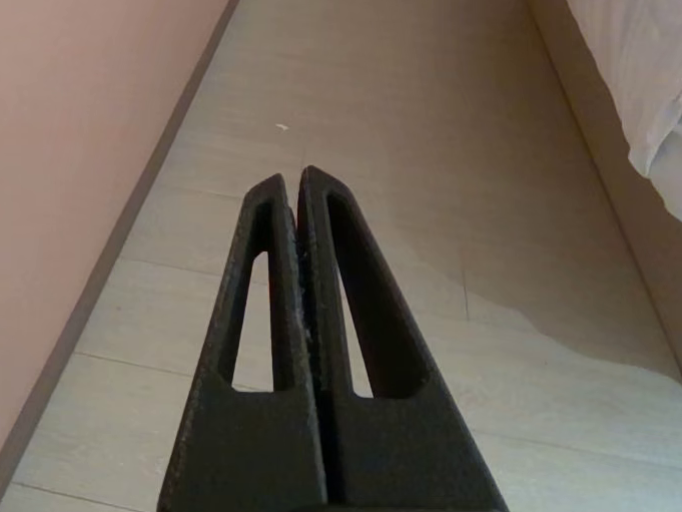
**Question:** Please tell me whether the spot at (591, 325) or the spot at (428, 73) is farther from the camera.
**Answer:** spot at (428, 73)

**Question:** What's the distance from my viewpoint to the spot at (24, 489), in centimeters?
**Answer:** 71.7

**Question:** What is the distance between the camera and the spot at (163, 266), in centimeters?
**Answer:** 99.6

